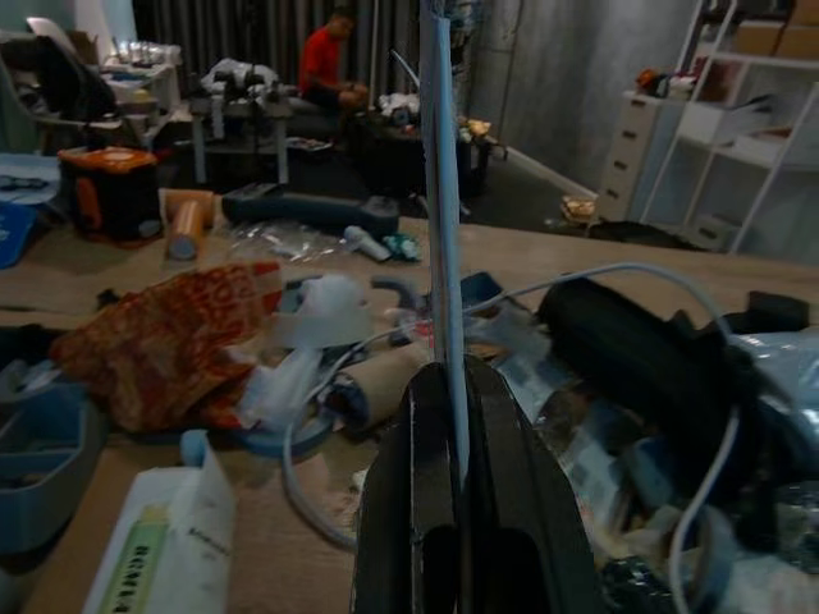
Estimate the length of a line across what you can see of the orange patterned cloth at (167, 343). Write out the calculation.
Physical size ≈ 8.5 cm
Edges: (164, 282), (173, 427)
Size in the image = √((173 - 164)² + (427 - 282)²) = 145 px
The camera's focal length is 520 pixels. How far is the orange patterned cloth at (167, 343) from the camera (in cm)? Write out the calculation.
Distance = focal length · physical size / size in the image = 520 · 8.5 / 145 = 30.5 cm
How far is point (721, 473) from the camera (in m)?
0.28
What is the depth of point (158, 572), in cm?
21.0
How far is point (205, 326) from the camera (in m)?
0.29
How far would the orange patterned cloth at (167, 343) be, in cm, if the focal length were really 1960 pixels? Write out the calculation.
Distance = focal length · physical size / size in the image = 1960 · 8.5 / 145 = 114.9 cm
